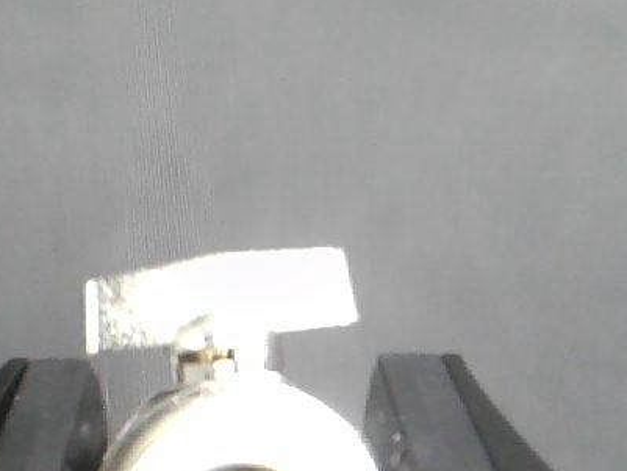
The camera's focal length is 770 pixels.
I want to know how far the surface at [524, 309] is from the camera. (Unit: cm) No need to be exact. 45 cm
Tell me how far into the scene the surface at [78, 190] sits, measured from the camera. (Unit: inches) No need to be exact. 18 in
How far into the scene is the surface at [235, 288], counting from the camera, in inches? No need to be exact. 5 in
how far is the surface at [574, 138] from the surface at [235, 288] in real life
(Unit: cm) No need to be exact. 45 cm
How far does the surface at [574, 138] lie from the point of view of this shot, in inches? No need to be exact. 21 in
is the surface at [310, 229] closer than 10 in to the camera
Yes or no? no
